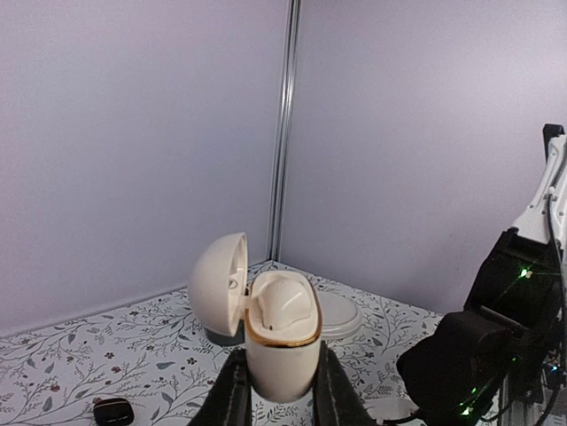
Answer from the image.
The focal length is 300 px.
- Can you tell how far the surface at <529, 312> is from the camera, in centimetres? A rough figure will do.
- 18 cm.
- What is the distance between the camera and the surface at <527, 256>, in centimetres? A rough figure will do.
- 20 cm.
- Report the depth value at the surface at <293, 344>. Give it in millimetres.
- 73 mm.
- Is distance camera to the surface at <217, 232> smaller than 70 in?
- Yes.
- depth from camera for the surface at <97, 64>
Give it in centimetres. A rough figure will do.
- 46 cm.
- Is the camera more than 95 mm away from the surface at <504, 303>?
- Yes.
